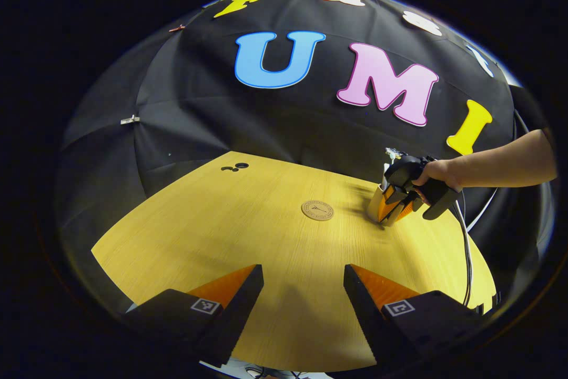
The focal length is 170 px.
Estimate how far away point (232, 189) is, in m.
0.458
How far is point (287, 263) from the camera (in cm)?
27.9
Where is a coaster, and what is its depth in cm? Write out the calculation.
Position in the image: (318, 211)
Edges: (302, 210), (333, 210)
Apparent size = 333 - 302 = 31 px
Actual size: about 8.6 cm
Depth = focal length * actual size / apparent size = 170 * 8.6 / 31 = 47.2 cm
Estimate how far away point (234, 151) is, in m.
0.700
